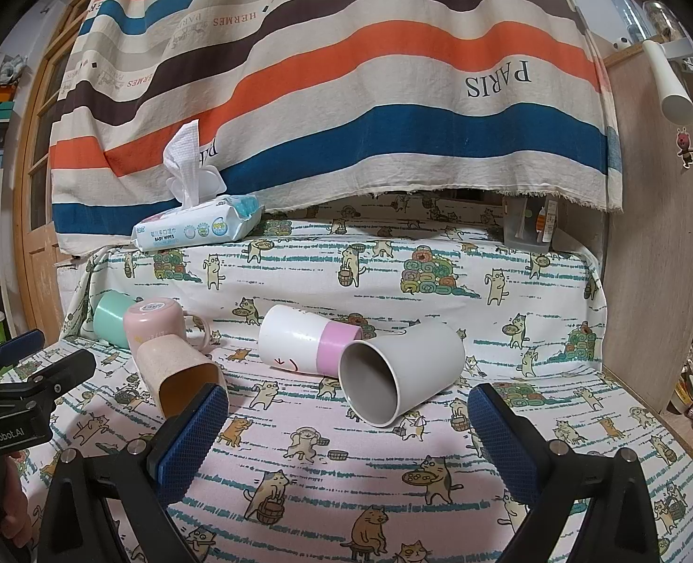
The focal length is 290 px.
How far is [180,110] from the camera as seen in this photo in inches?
14.85

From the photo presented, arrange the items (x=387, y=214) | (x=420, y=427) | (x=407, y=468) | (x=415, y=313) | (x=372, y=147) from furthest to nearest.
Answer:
(x=387, y=214), (x=415, y=313), (x=372, y=147), (x=420, y=427), (x=407, y=468)

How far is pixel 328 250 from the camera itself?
373 mm

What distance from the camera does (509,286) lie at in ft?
1.162

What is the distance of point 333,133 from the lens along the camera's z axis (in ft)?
1.234

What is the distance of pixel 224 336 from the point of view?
415 mm

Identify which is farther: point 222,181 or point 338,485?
point 222,181

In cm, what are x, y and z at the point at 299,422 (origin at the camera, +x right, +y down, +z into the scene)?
(-4.4, 13.3, 24.8)

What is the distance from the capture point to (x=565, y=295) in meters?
0.349

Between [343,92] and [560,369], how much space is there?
0.525 metres

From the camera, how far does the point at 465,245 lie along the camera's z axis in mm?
365

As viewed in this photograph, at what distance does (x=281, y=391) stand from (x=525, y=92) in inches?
18.32

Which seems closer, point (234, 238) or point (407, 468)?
point (407, 468)

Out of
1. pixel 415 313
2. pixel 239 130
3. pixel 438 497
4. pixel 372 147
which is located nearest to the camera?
pixel 438 497

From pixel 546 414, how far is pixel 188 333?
500 mm

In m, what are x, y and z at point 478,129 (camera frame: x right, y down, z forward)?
(0.185, -0.221, 0.340)

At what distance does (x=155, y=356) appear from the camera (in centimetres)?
22.8

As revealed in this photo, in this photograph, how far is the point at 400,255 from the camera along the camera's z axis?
364 mm

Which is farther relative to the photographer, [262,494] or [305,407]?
[305,407]

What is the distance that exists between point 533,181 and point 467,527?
0.350 m

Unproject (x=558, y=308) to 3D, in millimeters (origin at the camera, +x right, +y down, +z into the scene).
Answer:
(324, 36, 353)

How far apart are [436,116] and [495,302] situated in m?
0.260

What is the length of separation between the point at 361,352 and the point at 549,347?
317 mm
